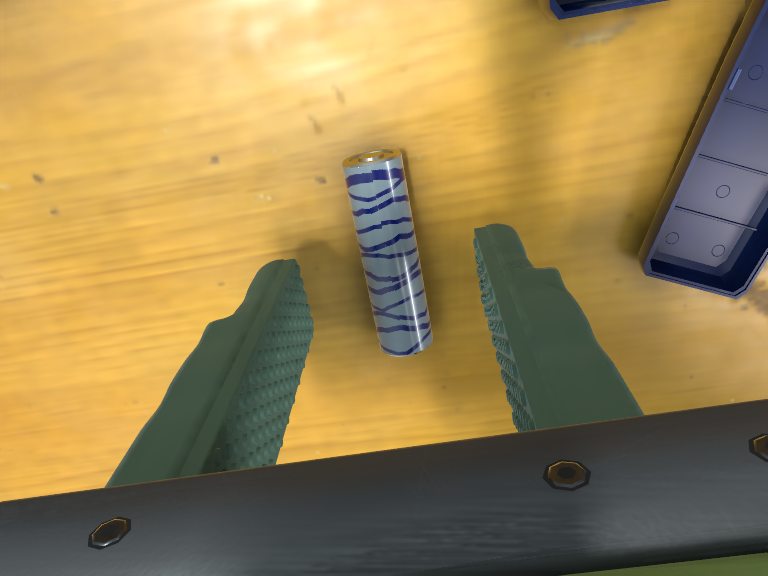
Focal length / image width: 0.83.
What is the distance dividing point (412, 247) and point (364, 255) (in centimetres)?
1.5

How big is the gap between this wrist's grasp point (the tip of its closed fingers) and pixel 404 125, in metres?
0.050

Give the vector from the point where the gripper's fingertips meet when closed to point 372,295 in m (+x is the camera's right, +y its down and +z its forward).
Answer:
(-0.006, 0.004, 0.019)

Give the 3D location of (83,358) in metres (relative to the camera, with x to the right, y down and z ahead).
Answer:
(-0.110, 0.026, 0.234)

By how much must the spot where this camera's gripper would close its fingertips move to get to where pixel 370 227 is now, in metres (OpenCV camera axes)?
(-0.006, -0.016, 0.007)

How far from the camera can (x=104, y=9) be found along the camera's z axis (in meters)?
0.187

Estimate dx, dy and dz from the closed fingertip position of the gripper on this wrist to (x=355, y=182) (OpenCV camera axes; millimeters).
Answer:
(-10, -29, 2)

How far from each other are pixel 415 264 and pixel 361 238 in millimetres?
19

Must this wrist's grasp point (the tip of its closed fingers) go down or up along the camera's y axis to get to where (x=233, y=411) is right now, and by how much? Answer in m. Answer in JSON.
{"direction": "down", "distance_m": 0.024}

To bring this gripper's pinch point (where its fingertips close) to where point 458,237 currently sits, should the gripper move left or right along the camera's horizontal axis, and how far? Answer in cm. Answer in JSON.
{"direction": "right", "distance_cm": 2.3}

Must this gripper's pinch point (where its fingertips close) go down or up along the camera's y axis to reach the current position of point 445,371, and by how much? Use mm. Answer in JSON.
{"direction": "down", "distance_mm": 32}

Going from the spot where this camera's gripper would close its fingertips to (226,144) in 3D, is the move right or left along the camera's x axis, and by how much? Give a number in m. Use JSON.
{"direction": "left", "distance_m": 0.051}

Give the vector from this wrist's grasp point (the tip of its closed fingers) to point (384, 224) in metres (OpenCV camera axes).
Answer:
(-0.002, -0.017, 0.006)

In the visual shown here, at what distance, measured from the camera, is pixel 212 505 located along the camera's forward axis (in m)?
0.072

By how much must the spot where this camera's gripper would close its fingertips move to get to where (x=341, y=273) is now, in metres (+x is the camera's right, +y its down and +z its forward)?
(-0.016, -0.003, 0.032)

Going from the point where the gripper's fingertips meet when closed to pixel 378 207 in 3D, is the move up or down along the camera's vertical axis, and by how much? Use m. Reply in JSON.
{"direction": "up", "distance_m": 0.022}

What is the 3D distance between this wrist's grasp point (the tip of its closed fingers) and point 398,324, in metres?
0.023

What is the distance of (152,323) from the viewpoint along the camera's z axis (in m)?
0.227

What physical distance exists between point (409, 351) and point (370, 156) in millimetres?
63

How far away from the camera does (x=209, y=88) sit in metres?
0.195
